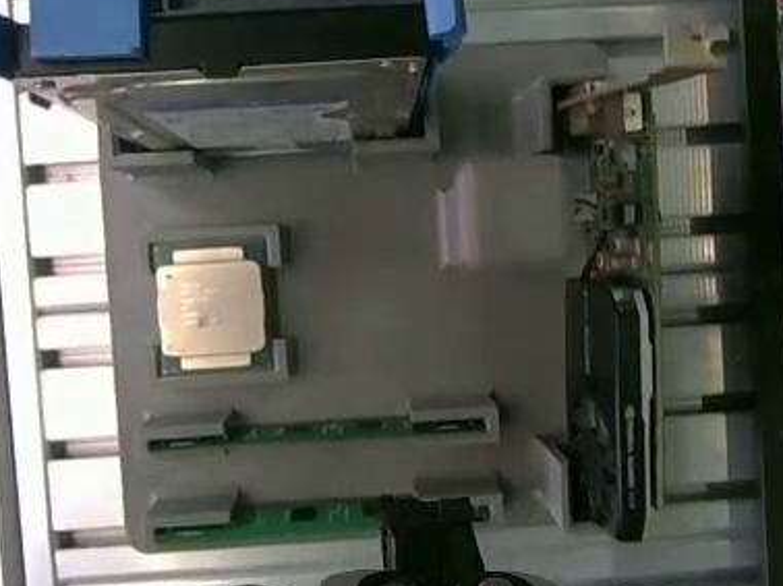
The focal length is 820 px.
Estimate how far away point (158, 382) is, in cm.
33.6
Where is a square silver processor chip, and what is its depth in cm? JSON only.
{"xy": [212, 303], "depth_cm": 33.2}
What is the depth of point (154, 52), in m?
0.197
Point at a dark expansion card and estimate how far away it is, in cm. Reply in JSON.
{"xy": [612, 400], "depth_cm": 28.4}
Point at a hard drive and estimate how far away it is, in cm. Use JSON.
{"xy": [251, 110], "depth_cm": 24.2}
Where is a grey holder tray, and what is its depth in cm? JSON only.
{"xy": [357, 214], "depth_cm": 34.7}
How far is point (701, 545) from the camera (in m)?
0.365
